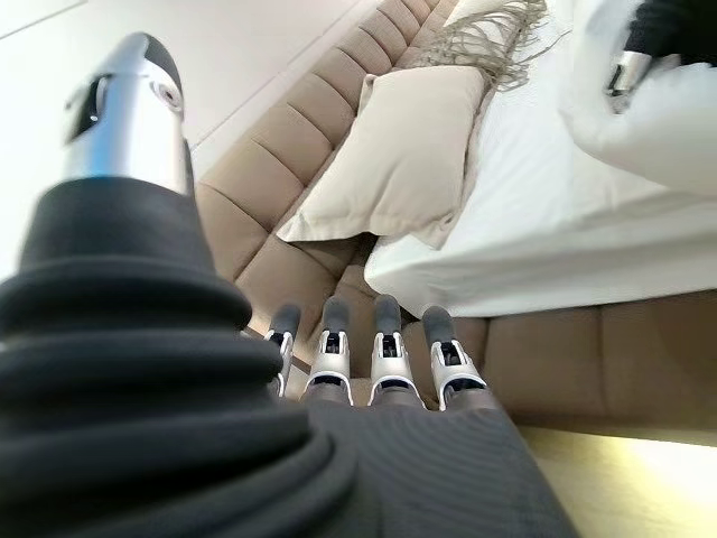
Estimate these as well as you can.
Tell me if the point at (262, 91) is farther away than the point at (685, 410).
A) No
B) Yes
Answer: B) Yes
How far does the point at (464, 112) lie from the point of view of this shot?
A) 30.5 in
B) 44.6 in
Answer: A) 30.5 in
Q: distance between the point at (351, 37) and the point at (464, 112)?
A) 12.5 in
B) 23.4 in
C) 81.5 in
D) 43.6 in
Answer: B) 23.4 in
